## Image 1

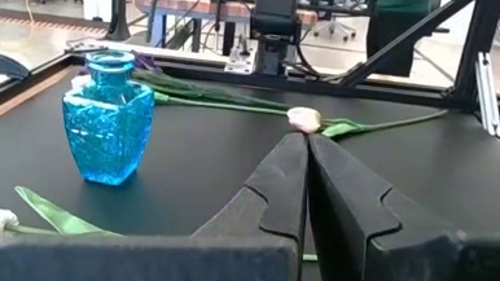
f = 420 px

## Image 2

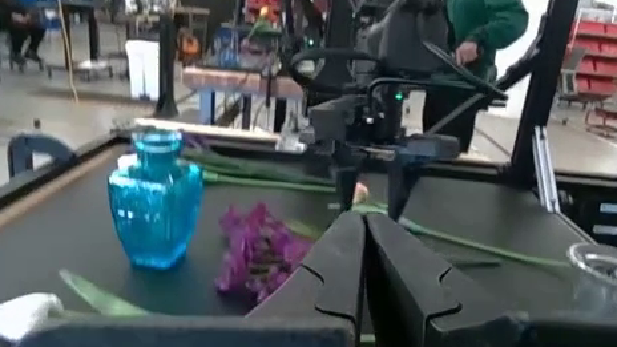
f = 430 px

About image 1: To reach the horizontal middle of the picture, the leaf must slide right.
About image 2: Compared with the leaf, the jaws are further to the right in the image.
